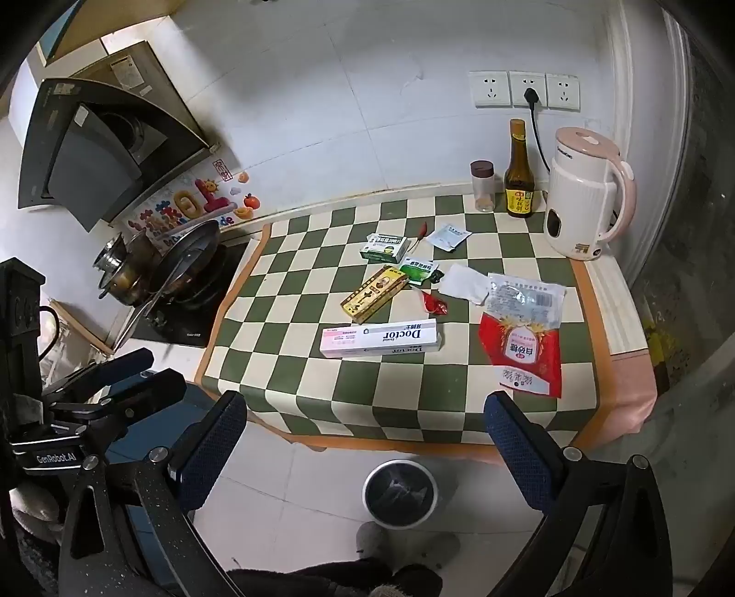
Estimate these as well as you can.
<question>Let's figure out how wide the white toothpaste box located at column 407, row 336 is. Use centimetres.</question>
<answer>I'd estimate 5.3 centimetres.</answer>
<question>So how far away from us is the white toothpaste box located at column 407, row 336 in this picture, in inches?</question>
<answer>Close to 18.5 inches.</answer>
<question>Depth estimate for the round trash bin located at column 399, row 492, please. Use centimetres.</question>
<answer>Roughly 94.9 centimetres from the viewpoint.</answer>
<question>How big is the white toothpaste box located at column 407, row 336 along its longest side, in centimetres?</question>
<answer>Around 21.4 centimetres long.</answer>
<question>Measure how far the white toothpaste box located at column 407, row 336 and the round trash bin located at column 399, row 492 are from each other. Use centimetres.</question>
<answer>Approximately 82.3 centimetres.</answer>
